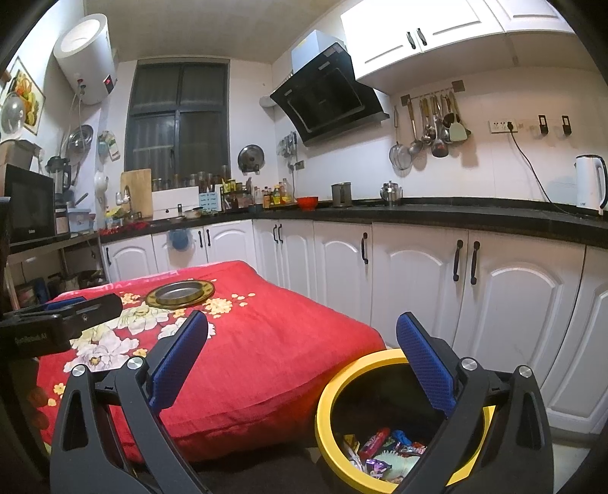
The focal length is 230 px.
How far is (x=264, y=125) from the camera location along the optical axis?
237.8cm

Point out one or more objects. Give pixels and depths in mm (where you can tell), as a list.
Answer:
- round metal plate (181, 293)
- yellow-rimmed trash bin (323, 403): 263 mm

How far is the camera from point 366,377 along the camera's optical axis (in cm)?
33.7

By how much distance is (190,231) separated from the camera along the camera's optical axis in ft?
5.304

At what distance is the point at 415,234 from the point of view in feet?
2.345

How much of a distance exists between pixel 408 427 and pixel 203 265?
886mm

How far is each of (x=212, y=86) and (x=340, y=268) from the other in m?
2.543

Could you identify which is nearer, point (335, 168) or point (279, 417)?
point (279, 417)

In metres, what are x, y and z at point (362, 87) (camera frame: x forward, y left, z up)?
(1.154, -0.370, 0.995)

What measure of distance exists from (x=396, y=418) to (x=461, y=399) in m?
0.465

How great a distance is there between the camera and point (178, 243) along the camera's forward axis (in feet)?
5.069

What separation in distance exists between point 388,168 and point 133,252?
1862mm

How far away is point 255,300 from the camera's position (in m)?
0.508

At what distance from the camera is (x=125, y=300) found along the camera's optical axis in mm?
485

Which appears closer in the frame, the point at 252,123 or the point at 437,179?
the point at 437,179

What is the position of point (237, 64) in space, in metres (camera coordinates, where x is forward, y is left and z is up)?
(2.113, 0.798, 2.265)

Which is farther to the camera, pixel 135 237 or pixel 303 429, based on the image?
pixel 135 237

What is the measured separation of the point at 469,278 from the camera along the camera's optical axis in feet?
1.841
